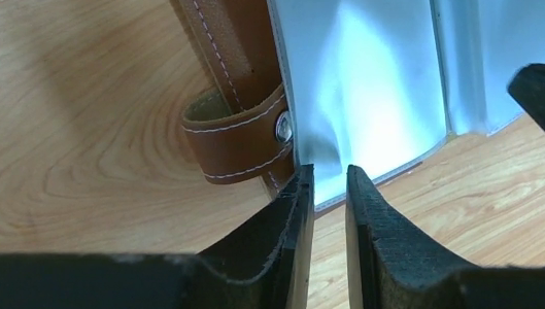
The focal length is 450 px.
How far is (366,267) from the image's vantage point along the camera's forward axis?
74mm

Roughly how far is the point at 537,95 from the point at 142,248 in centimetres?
12.8

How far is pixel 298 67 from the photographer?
122 mm

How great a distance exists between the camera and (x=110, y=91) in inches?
4.74

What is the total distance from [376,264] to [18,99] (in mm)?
93

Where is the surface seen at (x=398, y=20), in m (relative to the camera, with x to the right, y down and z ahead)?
(0.039, -0.041, 0.131)

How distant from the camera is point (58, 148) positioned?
123 millimetres

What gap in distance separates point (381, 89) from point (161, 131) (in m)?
0.07

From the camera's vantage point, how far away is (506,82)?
0.15m

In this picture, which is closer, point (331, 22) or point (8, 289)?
point (8, 289)

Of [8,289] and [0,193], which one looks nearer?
[8,289]

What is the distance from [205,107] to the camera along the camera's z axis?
13.1 cm

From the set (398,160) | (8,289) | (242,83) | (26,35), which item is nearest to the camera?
(8,289)

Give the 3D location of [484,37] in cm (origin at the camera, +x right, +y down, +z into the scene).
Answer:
(7.1, -3.9, 13.8)

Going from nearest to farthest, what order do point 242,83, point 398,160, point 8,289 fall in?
1. point 8,289
2. point 242,83
3. point 398,160

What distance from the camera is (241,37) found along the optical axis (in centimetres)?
12.2

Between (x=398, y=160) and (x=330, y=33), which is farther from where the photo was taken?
(x=398, y=160)

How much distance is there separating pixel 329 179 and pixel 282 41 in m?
0.05

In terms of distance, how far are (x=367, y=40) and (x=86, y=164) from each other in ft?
0.28

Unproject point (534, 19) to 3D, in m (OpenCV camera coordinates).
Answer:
(0.093, -0.048, 0.144)

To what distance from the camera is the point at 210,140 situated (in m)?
0.12

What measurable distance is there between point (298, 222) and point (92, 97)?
63 mm

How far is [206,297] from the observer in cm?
3.8
